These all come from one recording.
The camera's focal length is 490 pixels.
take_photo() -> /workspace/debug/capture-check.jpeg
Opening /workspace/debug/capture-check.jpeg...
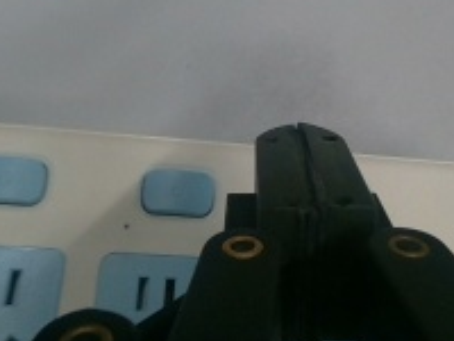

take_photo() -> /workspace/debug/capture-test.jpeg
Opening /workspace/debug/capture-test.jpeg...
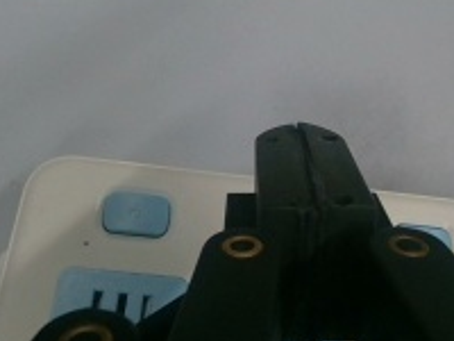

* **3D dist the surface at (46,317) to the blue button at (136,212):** 3.4 cm.
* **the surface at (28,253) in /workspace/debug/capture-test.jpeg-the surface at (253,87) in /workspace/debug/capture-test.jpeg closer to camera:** The surface at (28,253) in /workspace/debug/capture-test.jpeg.
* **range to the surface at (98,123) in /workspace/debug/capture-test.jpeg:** 18.0 cm.
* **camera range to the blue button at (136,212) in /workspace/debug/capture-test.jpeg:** 13.9 cm.
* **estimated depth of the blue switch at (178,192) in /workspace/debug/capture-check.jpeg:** 12.8 cm.
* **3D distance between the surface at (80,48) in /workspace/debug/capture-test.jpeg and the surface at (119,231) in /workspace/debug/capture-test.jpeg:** 8.5 cm.
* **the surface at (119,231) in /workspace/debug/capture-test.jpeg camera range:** 13.7 cm.
